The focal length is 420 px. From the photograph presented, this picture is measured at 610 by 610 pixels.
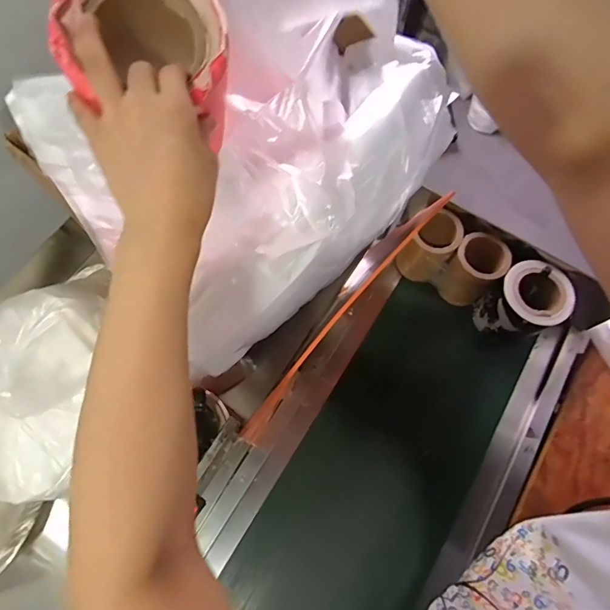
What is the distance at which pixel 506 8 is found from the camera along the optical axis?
0.230 metres

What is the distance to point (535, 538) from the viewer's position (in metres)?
0.280

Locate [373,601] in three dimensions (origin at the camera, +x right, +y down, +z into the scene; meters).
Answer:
(0.130, 0.558, 0.799)

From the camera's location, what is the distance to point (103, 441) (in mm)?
241

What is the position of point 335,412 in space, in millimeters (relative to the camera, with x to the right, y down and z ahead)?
(64, 228, 901)

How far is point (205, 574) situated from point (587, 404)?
82.1 cm

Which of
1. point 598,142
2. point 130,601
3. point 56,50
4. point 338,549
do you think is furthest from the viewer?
point 338,549

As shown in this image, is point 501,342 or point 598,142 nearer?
point 598,142

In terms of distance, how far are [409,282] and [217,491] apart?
557mm

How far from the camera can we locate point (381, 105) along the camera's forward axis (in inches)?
19.89

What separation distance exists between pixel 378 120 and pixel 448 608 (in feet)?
1.548

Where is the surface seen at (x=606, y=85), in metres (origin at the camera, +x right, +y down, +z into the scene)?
(0.172, -0.126, 0.242)

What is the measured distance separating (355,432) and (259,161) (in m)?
0.643

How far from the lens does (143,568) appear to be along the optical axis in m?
0.220

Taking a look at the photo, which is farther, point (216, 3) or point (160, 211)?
point (216, 3)

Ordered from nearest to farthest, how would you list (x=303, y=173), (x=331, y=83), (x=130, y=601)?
1. (x=130, y=601)
2. (x=303, y=173)
3. (x=331, y=83)

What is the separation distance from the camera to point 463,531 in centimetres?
95.8

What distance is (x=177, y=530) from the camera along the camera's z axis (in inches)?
9.72

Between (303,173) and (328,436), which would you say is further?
(328,436)

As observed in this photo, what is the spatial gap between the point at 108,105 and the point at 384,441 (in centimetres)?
79.5

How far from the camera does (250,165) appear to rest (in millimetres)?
439

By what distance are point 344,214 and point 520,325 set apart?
19.39 inches

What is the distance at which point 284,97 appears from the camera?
38.1cm
